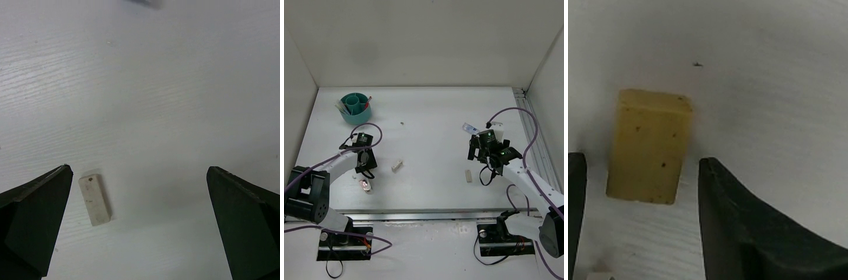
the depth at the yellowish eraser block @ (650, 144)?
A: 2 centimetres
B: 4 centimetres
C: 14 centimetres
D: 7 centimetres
C: 14 centimetres
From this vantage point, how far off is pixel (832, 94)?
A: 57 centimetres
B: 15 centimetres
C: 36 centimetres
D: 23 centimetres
B: 15 centimetres
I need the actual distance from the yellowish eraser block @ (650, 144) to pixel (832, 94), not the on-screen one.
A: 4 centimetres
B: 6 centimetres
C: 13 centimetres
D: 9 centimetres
B: 6 centimetres
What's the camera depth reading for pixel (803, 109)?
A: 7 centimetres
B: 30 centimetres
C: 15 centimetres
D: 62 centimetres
C: 15 centimetres
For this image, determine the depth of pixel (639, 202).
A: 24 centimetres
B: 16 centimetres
B: 16 centimetres
